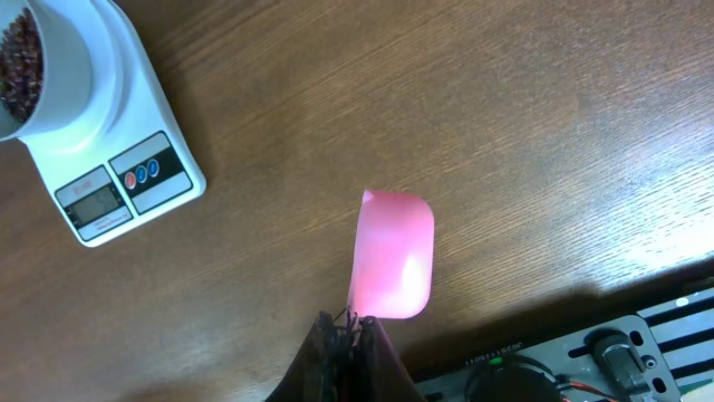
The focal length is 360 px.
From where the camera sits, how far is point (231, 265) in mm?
335

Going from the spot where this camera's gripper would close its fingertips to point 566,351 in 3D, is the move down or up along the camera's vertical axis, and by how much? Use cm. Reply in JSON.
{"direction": "down", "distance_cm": 7.0}

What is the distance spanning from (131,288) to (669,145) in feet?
1.559

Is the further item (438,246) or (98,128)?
(98,128)

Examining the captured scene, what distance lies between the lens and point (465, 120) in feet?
0.889

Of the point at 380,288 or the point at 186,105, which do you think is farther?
the point at 186,105

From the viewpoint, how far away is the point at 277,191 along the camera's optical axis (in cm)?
31.4

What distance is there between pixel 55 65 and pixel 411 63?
25.7 centimetres

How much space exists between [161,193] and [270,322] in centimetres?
15.3

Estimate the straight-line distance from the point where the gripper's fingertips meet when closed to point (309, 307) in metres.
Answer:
0.238

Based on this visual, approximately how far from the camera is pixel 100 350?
1.270 feet

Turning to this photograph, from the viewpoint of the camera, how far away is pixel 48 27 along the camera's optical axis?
25.5 cm

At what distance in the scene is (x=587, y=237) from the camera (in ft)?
0.860

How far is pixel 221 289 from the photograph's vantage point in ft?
1.119

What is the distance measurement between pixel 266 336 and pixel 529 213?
0.252 m

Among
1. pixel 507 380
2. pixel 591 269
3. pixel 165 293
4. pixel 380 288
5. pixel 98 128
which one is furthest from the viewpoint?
pixel 165 293

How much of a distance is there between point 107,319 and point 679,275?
1.674 feet

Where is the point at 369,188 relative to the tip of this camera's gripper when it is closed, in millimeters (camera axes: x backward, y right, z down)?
(-200, 13, -45)

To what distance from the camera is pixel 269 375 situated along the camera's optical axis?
34.2 cm

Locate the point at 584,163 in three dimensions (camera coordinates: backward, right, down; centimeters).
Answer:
(-25.6, 16.4, -2.6)

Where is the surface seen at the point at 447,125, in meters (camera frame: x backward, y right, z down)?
(-0.275, 0.071, -0.057)

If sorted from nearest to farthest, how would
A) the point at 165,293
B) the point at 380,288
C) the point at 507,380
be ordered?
the point at 380,288 → the point at 507,380 → the point at 165,293

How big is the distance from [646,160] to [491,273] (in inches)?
5.16

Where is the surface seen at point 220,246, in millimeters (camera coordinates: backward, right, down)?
(-335, -124, 42)

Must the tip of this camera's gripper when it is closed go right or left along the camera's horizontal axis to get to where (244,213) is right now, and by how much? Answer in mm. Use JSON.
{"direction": "left", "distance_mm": 97}

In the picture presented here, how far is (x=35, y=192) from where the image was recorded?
1.243 ft
